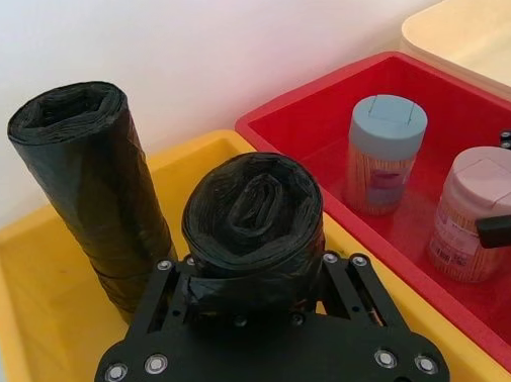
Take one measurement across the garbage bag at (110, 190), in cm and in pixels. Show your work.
Physical span ≈ 4.4 cm
Opposite edges: (63, 220), (147, 168)
Apparent span = √((147 - 63)² + (220 - 168)²) = 99 px
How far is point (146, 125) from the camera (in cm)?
28.6
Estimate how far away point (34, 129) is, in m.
0.15
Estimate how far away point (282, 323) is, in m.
0.11
